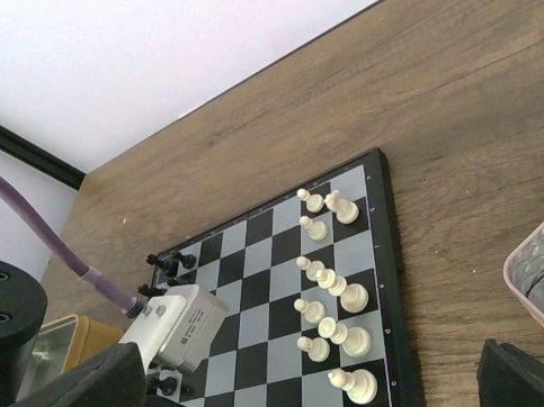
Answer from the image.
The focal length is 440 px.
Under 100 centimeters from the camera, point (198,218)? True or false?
True.
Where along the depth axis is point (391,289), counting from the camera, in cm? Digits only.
28.4
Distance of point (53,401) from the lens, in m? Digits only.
0.068
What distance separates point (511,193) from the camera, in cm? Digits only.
27.8
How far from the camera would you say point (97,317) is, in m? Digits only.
0.560
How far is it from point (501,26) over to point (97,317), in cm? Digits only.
54.2
